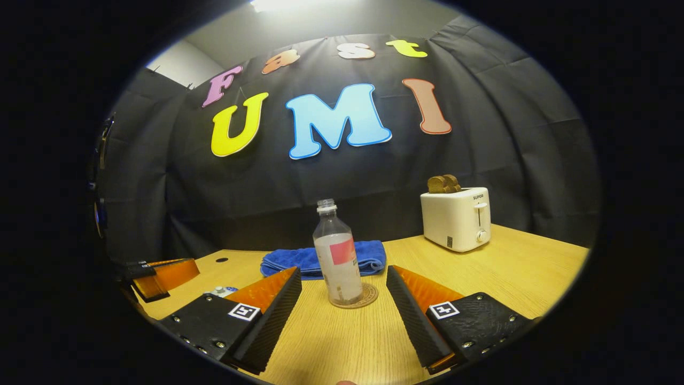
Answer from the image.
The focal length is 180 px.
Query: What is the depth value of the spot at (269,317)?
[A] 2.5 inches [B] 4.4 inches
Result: [A] 2.5 inches
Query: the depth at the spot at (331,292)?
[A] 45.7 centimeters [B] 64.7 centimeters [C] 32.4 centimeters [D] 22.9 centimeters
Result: [D] 22.9 centimeters
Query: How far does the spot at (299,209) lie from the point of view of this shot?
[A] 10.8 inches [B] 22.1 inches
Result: [B] 22.1 inches
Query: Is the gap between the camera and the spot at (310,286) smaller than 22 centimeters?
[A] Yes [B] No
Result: [B] No
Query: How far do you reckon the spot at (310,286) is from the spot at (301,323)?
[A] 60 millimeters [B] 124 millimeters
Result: [B] 124 millimeters
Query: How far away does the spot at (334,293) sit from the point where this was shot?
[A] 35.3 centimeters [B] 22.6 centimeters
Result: [B] 22.6 centimeters
